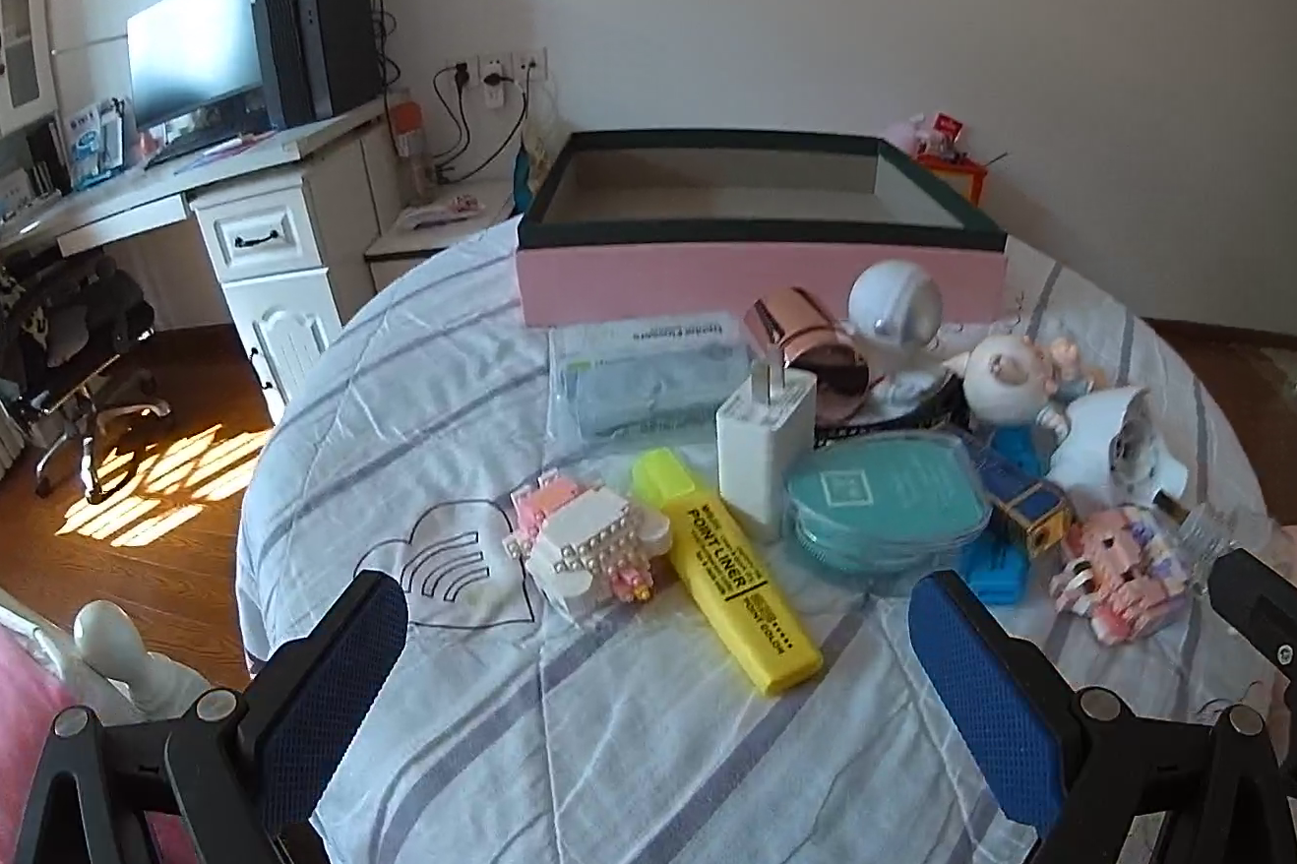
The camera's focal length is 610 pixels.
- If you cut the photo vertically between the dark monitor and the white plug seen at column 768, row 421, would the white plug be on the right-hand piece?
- Yes.
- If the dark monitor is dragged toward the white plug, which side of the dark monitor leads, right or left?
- Right.
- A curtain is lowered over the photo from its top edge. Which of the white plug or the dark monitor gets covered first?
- The dark monitor.
